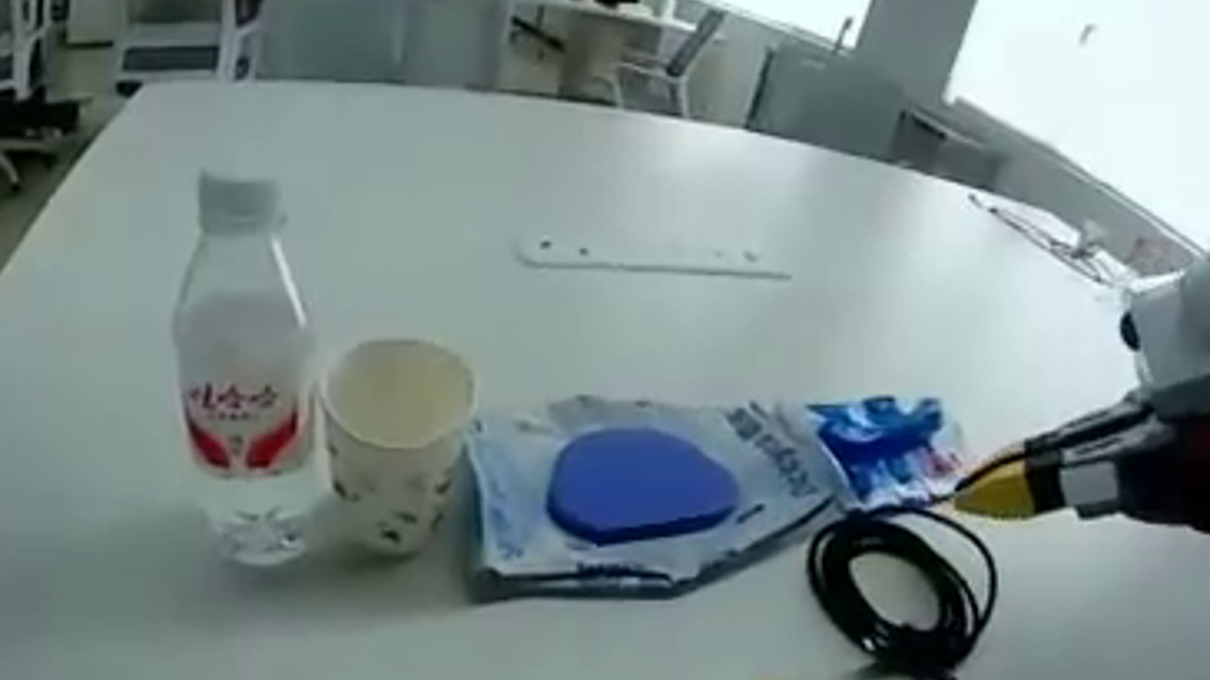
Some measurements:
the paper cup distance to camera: 0.297 m
